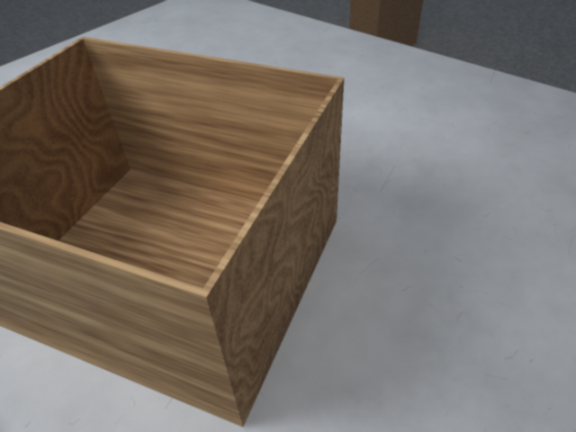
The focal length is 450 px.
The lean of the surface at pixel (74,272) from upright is 0°.
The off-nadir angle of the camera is 45°.
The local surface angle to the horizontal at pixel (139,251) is 0°.
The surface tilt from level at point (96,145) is 90°.
